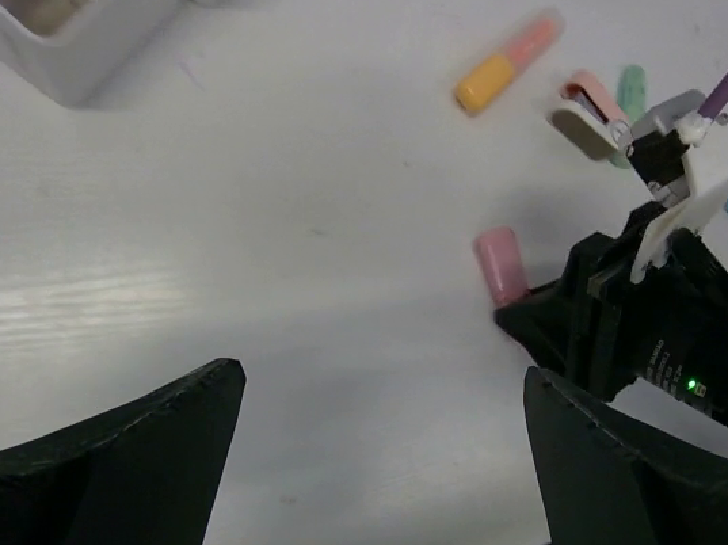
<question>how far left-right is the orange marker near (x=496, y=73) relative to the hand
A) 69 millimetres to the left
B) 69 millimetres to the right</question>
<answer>B</answer>
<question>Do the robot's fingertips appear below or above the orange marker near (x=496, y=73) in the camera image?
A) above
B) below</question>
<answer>B</answer>
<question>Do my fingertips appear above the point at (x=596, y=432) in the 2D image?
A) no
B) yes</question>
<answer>B</answer>
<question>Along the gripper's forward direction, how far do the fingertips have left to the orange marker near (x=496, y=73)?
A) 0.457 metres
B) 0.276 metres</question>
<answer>B</answer>
